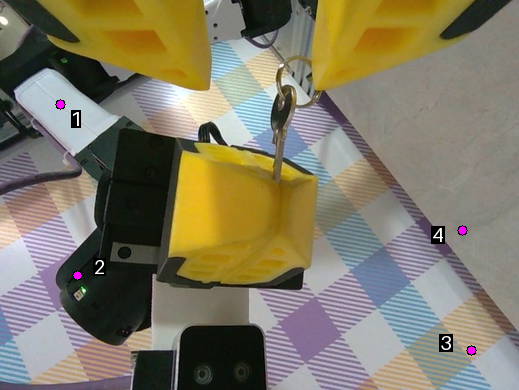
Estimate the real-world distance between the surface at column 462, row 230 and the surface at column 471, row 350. That's roughly 26.5 cm.
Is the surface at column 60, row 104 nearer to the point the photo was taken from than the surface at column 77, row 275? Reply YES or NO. NO
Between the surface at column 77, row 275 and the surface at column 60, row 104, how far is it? It's about 20.1 cm.
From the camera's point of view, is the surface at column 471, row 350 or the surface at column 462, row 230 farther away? It's the surface at column 471, row 350.
